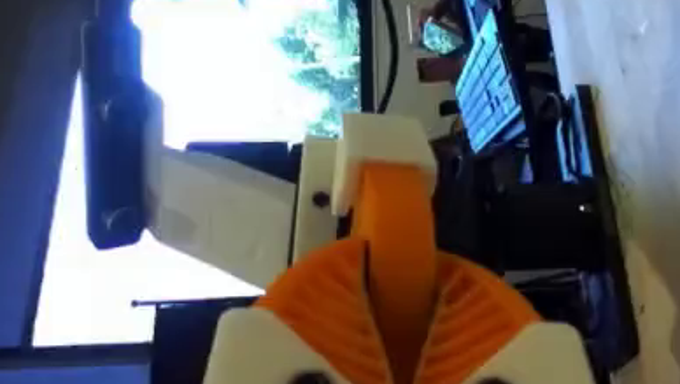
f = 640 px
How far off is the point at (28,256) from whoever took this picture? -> Somewhere near 240.0 cm.
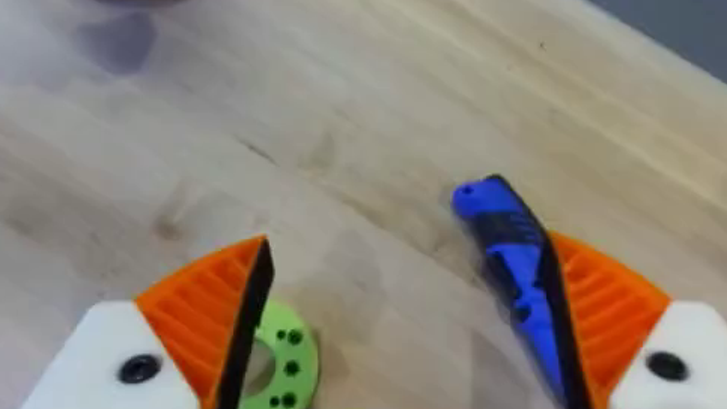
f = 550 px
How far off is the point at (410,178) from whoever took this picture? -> Somewhere near 42.0 cm.
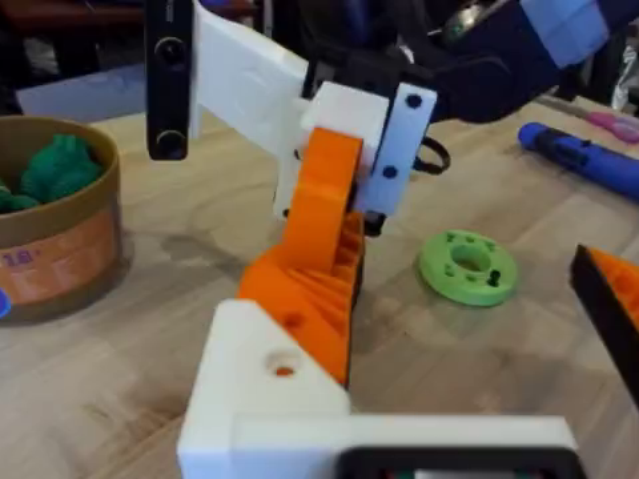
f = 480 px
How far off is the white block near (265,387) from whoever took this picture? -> Somewhere near 10.1 cm.
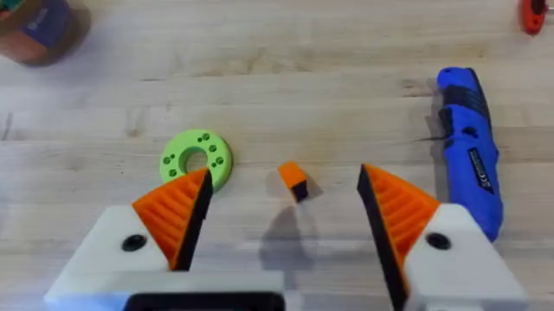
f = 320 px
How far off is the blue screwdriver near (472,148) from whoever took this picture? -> Somewhere near 34.4 cm.
